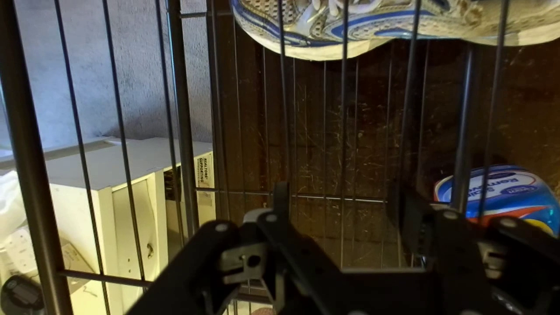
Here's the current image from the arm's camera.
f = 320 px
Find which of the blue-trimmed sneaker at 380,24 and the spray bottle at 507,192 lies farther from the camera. the spray bottle
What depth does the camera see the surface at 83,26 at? around 1390 mm
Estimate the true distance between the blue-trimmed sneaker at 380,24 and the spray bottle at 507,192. around 233 mm
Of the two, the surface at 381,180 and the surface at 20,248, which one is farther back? the surface at 20,248
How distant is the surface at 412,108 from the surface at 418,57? around 66 mm
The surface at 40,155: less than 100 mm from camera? no
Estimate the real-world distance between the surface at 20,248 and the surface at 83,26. around 1031 mm
